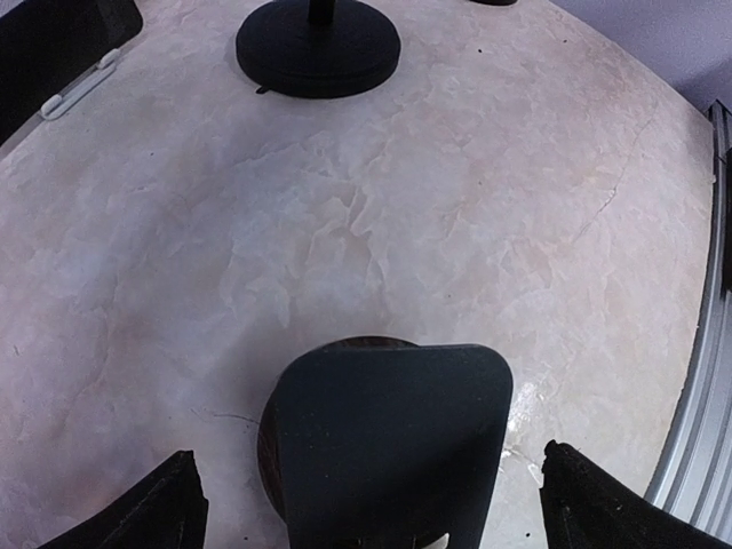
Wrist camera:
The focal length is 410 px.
| can see the phone stand | true |
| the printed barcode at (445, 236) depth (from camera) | no printed barcode visible |
